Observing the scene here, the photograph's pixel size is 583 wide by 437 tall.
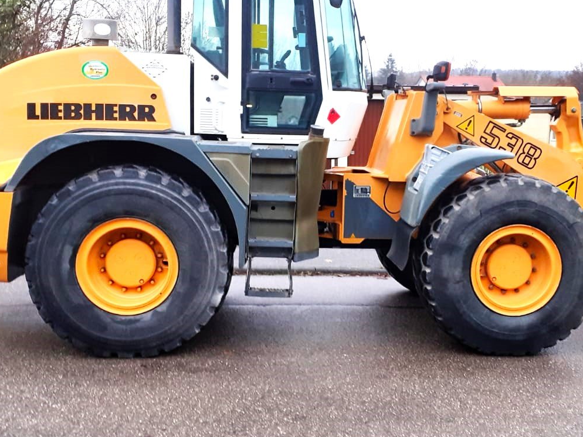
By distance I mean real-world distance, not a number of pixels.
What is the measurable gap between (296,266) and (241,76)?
320cm

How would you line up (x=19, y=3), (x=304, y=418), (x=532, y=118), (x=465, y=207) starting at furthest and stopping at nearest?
(x=19, y=3) > (x=532, y=118) > (x=465, y=207) > (x=304, y=418)

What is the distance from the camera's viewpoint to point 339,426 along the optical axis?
12.8ft

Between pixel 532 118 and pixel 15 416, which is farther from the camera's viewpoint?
pixel 532 118

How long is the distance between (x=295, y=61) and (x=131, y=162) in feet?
4.42

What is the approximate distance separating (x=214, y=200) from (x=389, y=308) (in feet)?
6.44

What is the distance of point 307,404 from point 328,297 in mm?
2635

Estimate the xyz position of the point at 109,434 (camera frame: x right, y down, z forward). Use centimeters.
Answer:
(-89, 107, 380)

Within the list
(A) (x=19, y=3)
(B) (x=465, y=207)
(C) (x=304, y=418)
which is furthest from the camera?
(A) (x=19, y=3)

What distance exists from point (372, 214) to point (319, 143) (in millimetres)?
701

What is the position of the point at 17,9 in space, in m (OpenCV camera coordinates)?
(-3.96, -3.03, 11.29)

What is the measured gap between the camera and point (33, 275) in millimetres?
4917

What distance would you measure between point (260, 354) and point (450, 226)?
1.52m

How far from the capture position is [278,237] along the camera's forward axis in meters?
5.14

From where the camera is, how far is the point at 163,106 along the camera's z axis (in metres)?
5.37

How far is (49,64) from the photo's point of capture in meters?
5.36

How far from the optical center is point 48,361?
491 centimetres

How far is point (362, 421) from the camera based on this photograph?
3.96m

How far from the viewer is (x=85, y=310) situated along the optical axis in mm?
4894

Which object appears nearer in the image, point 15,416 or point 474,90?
point 15,416

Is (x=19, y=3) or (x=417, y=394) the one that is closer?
(x=417, y=394)

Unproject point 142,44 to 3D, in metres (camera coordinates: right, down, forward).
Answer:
(-3.76, -4.44, 19.60)

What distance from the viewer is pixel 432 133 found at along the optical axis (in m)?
5.43
